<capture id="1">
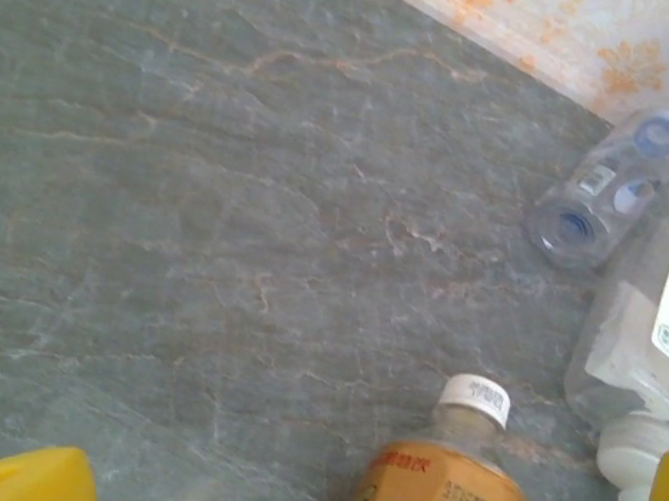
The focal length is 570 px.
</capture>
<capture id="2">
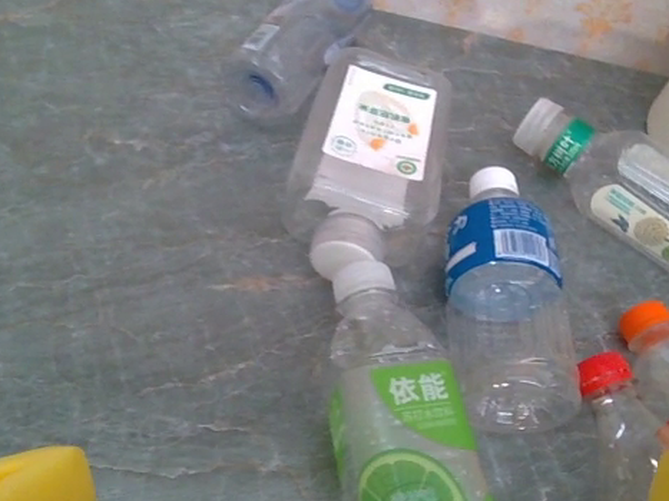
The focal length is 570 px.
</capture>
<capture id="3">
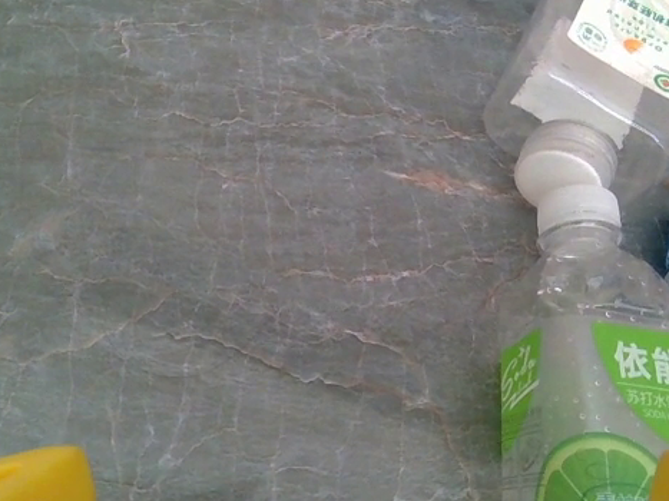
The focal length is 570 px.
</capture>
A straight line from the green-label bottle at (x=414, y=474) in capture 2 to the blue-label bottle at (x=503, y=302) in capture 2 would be 0.100 meters long.
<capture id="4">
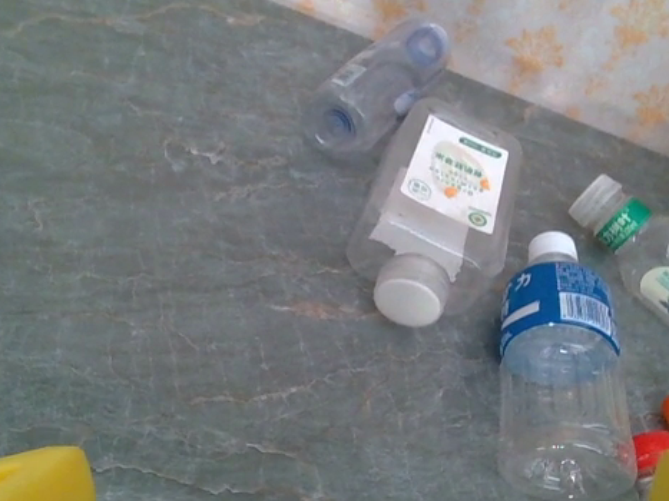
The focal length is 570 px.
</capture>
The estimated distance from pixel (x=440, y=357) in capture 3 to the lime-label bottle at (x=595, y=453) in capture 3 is 0.073 meters.
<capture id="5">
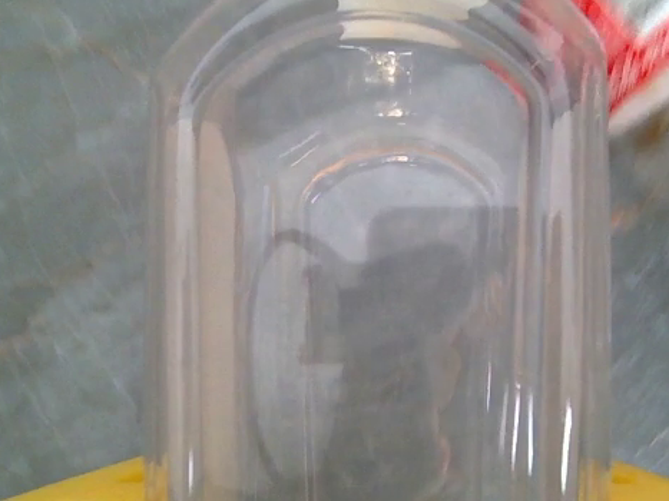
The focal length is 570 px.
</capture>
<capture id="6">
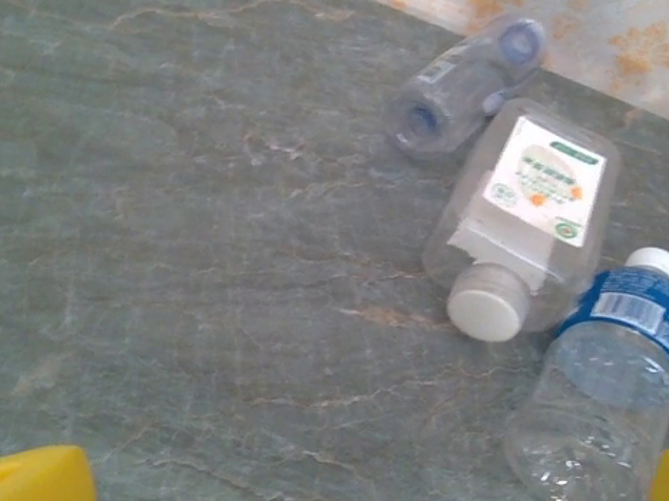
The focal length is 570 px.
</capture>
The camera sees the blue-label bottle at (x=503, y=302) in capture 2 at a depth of 0.276 meters.
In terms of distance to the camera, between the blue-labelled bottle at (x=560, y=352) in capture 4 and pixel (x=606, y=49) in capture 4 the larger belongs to pixel (x=606, y=49) in capture 4.
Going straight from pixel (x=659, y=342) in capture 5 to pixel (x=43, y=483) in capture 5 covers 0.187 meters.
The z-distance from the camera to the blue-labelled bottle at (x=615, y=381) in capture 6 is 0.240 meters.
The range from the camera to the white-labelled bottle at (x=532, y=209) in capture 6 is 0.304 meters.
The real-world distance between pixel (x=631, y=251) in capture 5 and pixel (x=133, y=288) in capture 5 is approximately 0.157 meters.
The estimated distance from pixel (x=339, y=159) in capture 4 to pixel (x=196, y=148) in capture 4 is 0.097 meters.
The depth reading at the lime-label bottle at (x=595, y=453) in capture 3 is 0.161 meters.
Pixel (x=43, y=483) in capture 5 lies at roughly 0.159 meters from the camera.
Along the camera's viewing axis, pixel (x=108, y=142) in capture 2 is 0.361 meters out.
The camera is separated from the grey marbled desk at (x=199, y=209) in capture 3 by 0.230 meters.
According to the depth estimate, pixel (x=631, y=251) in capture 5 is 0.177 meters from the camera.
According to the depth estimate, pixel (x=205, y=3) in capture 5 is 0.201 meters from the camera.
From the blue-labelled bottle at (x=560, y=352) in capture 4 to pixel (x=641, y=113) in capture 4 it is 0.390 meters.
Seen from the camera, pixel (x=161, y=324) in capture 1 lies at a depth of 0.258 meters.
